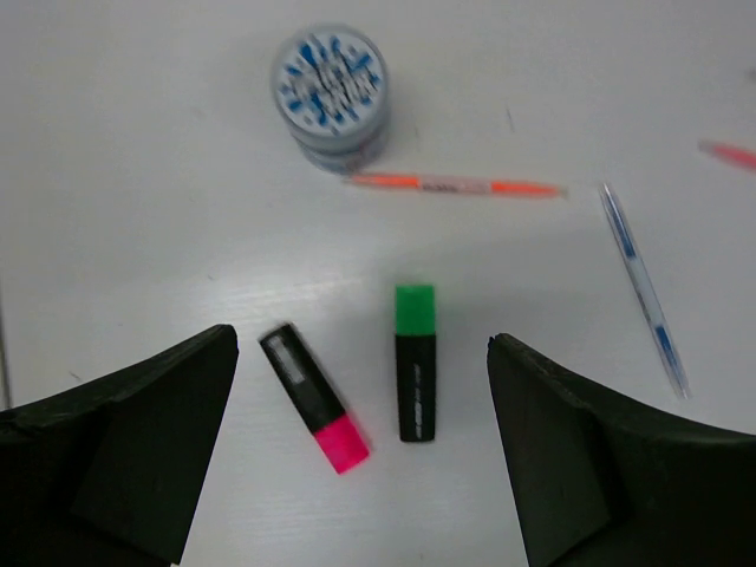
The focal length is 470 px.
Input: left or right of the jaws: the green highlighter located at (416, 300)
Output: right
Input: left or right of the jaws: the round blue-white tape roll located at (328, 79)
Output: left
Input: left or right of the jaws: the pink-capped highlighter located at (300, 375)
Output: left
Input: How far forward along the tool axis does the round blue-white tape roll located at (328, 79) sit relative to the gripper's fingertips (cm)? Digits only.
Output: 16.1
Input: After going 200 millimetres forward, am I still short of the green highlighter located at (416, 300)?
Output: No.
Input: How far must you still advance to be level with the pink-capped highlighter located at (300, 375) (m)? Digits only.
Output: 0.066
